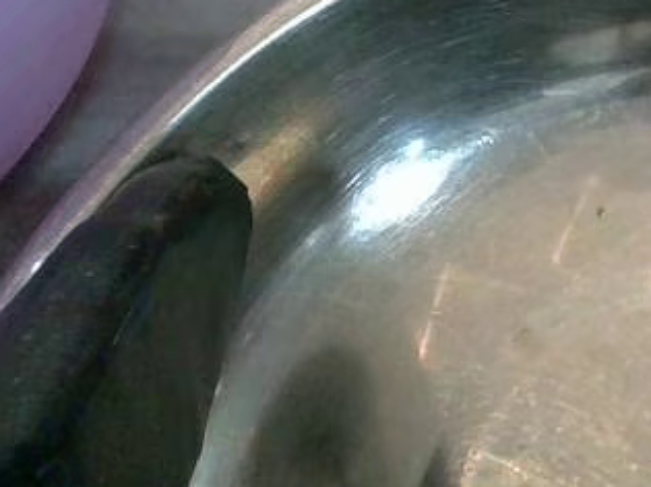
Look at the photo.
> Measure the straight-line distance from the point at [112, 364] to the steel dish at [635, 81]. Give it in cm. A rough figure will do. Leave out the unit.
8
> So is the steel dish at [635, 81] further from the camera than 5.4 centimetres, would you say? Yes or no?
yes
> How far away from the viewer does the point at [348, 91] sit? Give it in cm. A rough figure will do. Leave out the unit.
11
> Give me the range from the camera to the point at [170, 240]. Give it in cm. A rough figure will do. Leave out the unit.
8
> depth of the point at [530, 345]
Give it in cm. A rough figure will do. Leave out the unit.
11
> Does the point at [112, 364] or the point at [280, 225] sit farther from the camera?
point at [280, 225]
